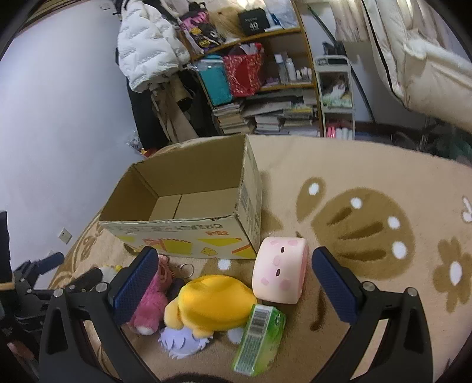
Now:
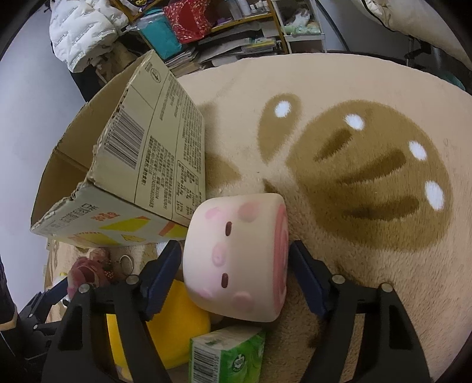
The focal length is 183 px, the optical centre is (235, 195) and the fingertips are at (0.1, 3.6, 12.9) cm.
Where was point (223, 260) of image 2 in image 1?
[279, 263]
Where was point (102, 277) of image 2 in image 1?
[169, 275]
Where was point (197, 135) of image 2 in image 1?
[259, 196]
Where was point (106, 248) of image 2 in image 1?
[167, 255]
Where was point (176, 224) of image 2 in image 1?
[250, 247]
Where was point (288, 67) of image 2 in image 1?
[322, 154]
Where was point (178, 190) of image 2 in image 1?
[254, 229]
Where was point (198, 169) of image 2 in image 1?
[259, 218]
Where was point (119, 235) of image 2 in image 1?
[202, 247]
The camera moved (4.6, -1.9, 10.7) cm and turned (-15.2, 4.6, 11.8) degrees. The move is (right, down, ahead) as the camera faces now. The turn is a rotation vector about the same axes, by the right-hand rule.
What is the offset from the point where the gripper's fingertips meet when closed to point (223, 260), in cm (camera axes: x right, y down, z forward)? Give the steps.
Same point in image 1: (279, 263)
Lens distortion: too large to triangulate
Estimated depth ≈ 8.3 cm
Right of the camera = (x - centre x) × depth / focal length = (223 - 235) × 8.3 / 183 = -0.5 cm
Down from the camera = (y - centre y) × depth / focal length = (260 - 195) × 8.3 / 183 = 2.9 cm
Offset = (right, down, depth) - fingertips = (-0.5, 2.9, 8.3) - (0.1, 3.6, 12.9) = (-0.6, -0.7, -4.6) cm
Between the fingers? maybe
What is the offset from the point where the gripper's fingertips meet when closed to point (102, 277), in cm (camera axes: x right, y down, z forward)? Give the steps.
Same point in image 1: (169, 275)
Lens distortion: too large to triangulate
Estimated depth ≈ 13.9 cm
Right of the camera ≈ -14.0 cm
Down from the camera ≈ 8.6 cm
Offset = (right, down, depth) - fingertips = (-14.0, 8.6, 13.9) - (0.1, 3.6, 12.9) = (-14.1, 5.0, 1.0) cm
Between the fingers? no
